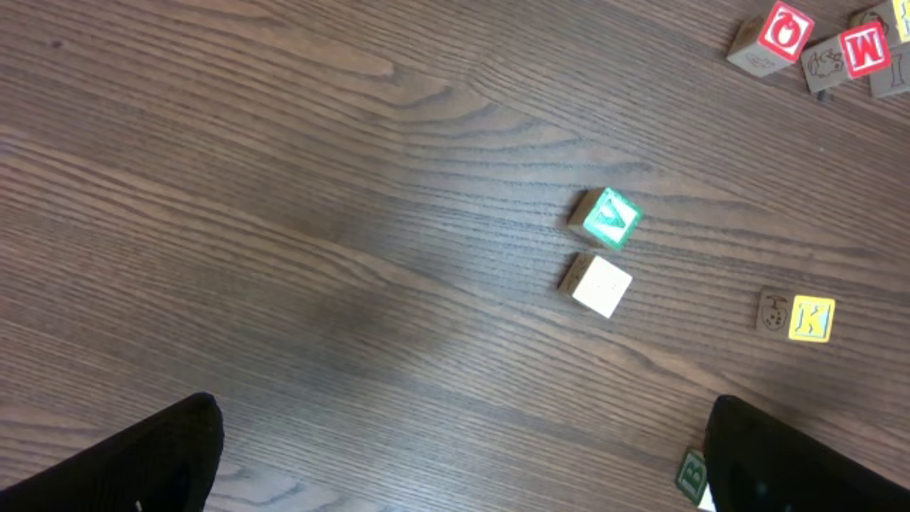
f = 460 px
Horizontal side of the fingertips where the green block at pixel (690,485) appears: right
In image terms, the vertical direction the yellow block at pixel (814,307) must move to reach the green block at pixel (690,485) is down.
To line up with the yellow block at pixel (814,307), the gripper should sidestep right.
